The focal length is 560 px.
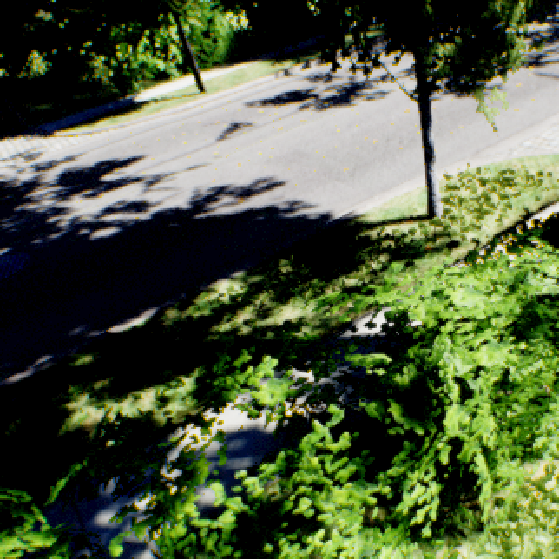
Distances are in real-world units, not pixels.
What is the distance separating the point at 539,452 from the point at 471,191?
4.37 m

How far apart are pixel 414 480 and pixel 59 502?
10.2 feet

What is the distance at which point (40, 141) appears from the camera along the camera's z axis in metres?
15.6

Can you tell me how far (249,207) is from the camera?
9014 millimetres

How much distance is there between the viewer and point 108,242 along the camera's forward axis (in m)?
9.22

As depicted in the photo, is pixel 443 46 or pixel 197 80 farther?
pixel 197 80

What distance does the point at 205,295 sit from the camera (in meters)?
6.79

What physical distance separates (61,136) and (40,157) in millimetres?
1313

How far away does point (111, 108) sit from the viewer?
16.8m

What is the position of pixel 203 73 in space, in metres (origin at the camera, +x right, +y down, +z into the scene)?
(-2.07, -6.14, 18.18)

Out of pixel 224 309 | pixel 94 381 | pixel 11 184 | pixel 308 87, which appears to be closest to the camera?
pixel 94 381

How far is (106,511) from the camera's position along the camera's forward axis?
4485mm

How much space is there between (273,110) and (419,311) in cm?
1080

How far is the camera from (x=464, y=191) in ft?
24.1

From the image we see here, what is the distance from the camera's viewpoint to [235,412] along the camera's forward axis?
4993 millimetres

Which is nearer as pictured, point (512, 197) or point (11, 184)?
point (512, 197)

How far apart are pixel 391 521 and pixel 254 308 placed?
3.07 m

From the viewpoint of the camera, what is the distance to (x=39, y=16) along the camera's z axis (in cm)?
1714

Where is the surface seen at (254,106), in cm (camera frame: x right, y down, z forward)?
(-46, -407, 1403)

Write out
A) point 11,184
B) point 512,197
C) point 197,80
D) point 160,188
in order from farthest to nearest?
point 197,80 → point 11,184 → point 160,188 → point 512,197

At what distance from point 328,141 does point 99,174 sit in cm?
473

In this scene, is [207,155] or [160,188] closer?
[160,188]

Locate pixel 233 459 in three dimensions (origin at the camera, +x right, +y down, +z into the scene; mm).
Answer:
(-342, 1462, 4531)
